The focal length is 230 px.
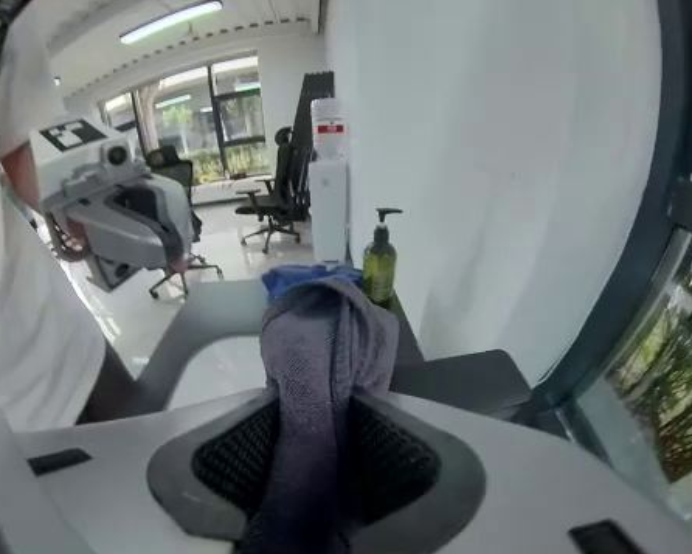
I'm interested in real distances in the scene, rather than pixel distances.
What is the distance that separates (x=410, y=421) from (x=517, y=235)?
29.1 centimetres

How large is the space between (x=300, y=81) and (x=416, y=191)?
367.4 centimetres

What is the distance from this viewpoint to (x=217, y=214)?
3.327m

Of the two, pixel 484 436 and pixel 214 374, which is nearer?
pixel 484 436

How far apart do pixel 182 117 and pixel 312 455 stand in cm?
528.2

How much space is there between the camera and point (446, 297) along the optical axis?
465 millimetres

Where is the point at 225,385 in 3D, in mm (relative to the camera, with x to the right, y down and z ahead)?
(-186, 173, 319)

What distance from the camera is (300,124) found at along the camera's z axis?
2082mm

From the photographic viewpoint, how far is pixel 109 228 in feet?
0.338

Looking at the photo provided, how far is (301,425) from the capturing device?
0.091 meters

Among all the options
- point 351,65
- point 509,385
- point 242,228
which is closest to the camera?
point 509,385

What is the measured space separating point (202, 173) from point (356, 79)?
154.42 inches

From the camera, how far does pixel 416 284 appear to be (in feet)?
2.025

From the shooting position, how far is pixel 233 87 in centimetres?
305.2

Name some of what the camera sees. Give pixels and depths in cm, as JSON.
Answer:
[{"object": "cloth", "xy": [315, 371], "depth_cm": 9.8}]

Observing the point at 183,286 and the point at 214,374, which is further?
the point at 183,286

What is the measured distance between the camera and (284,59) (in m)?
2.702

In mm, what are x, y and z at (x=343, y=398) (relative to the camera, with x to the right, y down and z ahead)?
(0, 53, 96)
